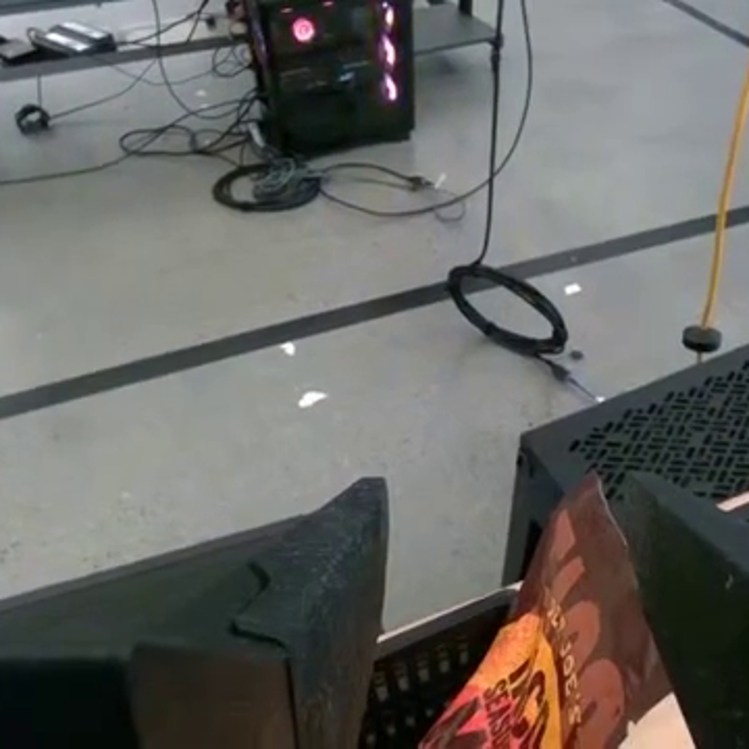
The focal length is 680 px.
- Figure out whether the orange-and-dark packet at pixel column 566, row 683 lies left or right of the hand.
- right
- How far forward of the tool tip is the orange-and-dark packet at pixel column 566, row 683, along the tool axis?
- approximately 1.9 cm
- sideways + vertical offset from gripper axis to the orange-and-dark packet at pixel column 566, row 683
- 1.7 cm to the right and 5.7 cm down
